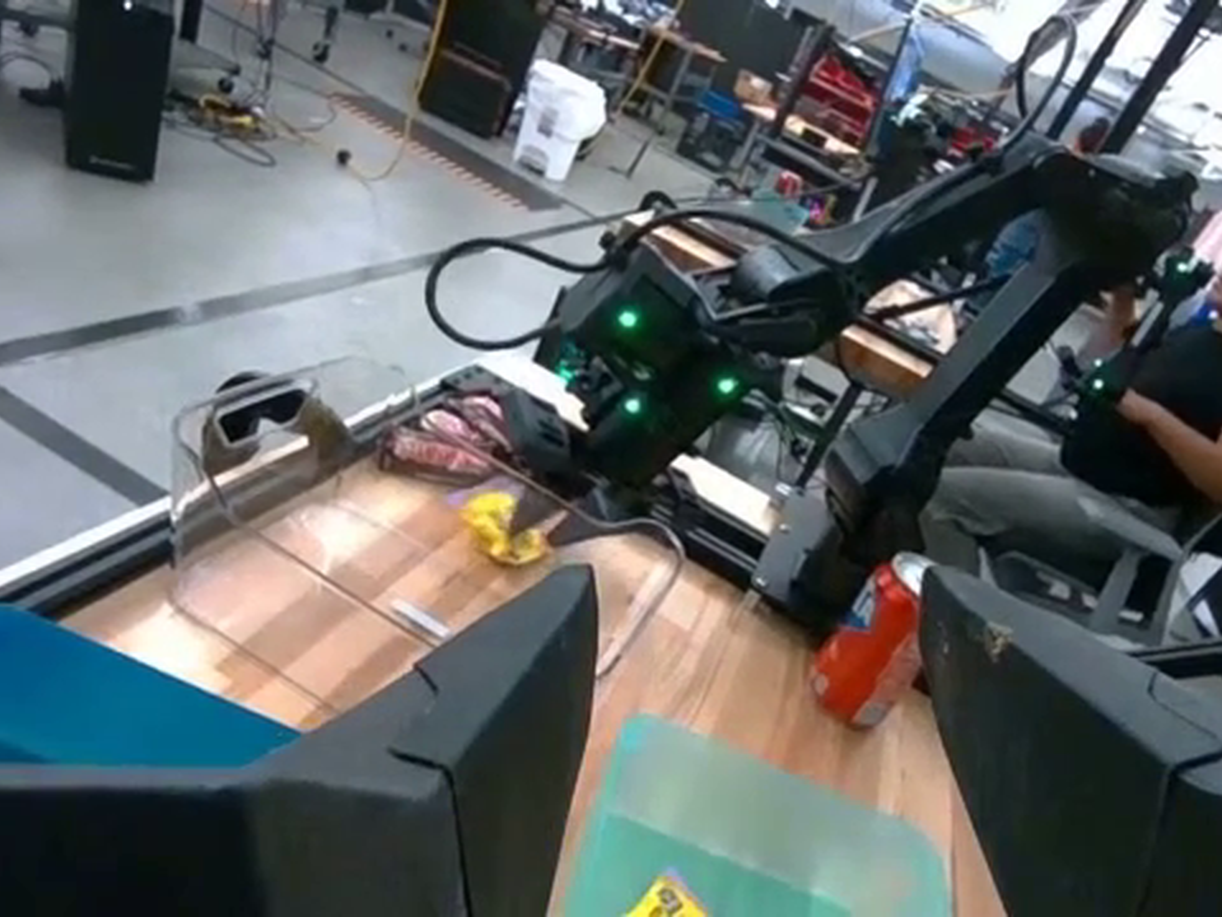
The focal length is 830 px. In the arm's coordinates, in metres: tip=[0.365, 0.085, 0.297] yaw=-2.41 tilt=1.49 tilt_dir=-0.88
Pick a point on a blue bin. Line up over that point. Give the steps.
Blue bin: pixel (1, 691)
Spot straight below the gripper: below the image
Offset right in the image ~ -0.208 m
Offset up in the image ~ 0.176 m
Image right, in the arm's axes = (cos(yaw), sin(yaw)) = (cos(-2.41), sin(-2.41)) = (-0.744, -0.668)
Image up, in the arm's axes = (-sin(yaw), cos(yaw)) = (0.668, -0.744)
Move = offset right * image right + offset up * image up = -0.208 * (-0.744, -0.668) + 0.176 * (0.668, -0.744) = (0.272, 0.008) m
Goal = tip + move = (0.365, 0.085) + (0.272, 0.008) = (0.637, 0.093) m
Distance to move = sqrt(0.272**2 + 0.008**2) = 0.272 m
Lined up before moving (within 0.02 m)? 0.272 >= 0.02, so no
